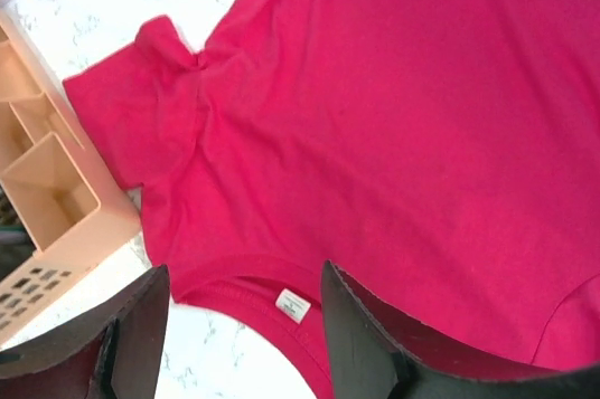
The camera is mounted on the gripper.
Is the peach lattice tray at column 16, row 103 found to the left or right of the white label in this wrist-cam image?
left
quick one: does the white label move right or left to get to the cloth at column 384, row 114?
right
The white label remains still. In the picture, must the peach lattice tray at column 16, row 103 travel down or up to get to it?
down
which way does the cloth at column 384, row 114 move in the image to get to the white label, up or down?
down
